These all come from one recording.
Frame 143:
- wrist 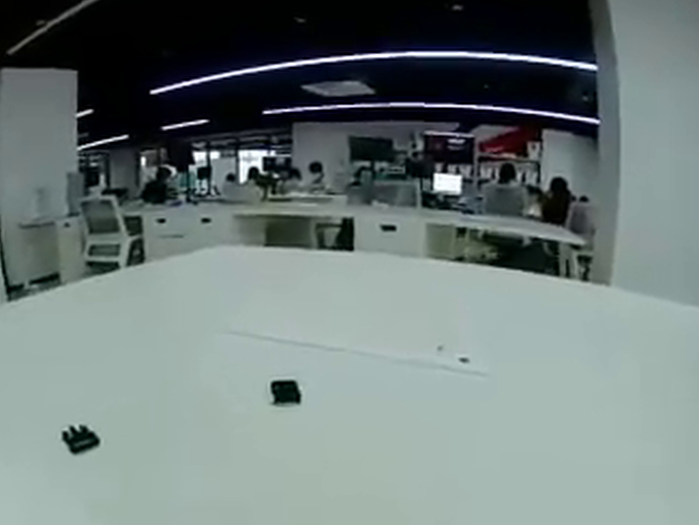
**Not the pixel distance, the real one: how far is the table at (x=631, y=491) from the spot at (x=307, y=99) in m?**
5.768

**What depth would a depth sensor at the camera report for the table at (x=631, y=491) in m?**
0.226

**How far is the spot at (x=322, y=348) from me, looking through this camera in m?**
0.462

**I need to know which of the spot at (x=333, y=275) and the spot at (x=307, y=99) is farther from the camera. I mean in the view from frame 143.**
spot at (x=307, y=99)

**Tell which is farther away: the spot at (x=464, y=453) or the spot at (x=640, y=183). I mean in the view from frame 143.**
spot at (x=640, y=183)

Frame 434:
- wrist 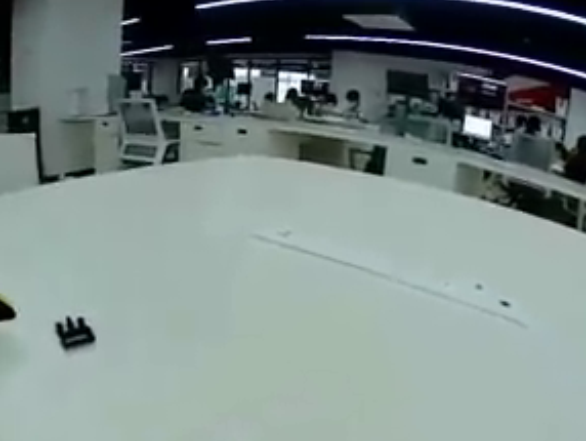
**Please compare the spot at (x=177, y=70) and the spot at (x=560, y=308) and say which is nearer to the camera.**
spot at (x=560, y=308)

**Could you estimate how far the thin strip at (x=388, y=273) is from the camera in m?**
0.397

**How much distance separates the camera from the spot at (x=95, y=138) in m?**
3.795

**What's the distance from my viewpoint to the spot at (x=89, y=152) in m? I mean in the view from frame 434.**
4.417

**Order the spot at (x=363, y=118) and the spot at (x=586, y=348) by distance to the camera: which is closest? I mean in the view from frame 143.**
spot at (x=586, y=348)

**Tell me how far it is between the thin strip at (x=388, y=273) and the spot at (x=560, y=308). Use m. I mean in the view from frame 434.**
0.197

